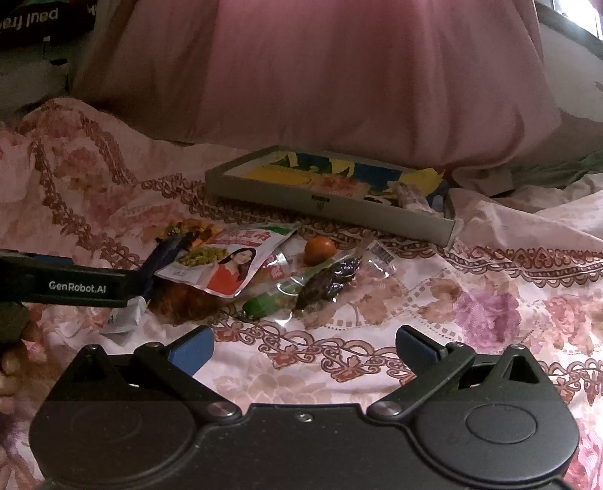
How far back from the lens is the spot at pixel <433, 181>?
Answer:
46.4 cm.
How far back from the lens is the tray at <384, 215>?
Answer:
31.8 cm.
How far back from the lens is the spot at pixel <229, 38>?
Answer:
53.3 cm.
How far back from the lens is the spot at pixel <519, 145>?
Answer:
40.1 cm.
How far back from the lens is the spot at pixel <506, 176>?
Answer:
48.7 cm.
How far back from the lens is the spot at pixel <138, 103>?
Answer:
71.8 cm.
